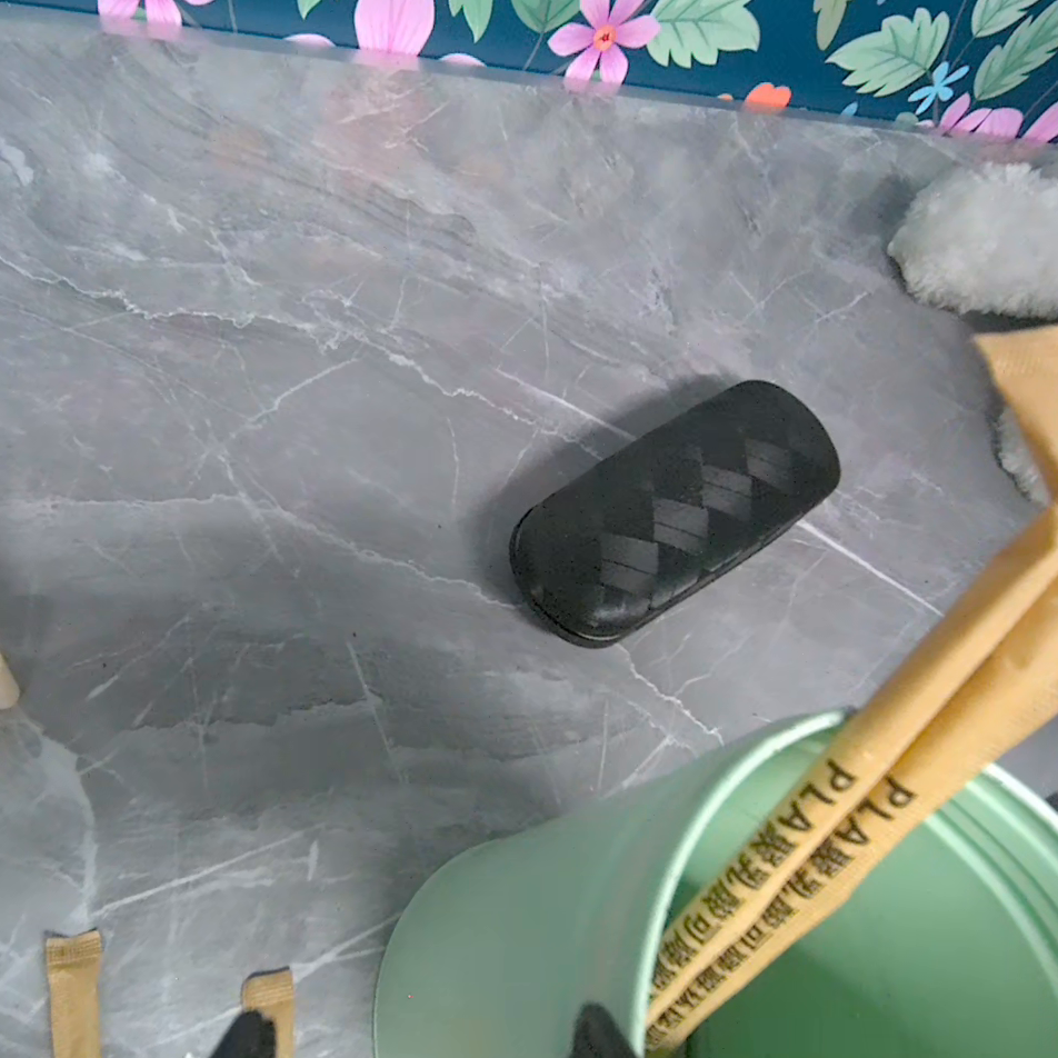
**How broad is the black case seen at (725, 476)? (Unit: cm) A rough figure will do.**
6 centimetres

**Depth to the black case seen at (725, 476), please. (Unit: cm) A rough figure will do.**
29 centimetres

